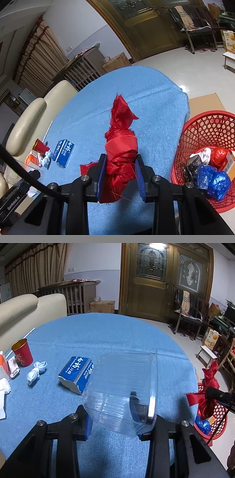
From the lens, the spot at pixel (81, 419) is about 0.07 meters away.
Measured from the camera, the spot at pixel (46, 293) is 1.68 meters away.
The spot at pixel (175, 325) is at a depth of 2.27 meters.
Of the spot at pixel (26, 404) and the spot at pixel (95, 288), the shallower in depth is the spot at pixel (26, 404).
